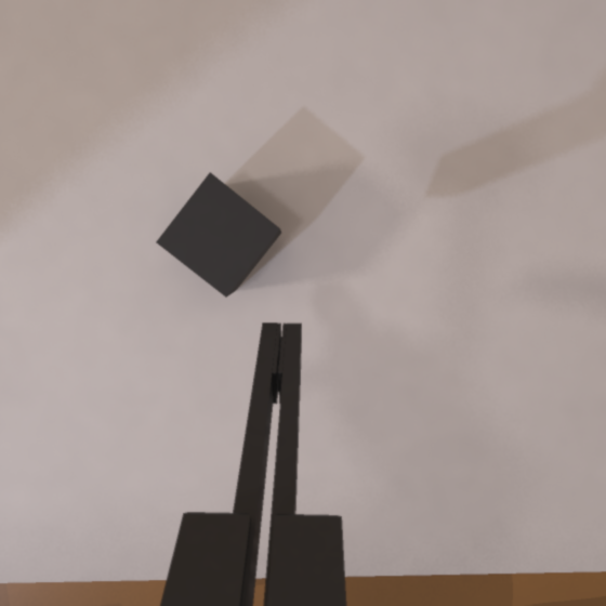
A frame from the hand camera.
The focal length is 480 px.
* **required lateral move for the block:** left
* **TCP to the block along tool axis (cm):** 4.8
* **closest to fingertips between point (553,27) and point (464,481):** point (464,481)
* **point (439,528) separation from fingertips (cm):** 16.9
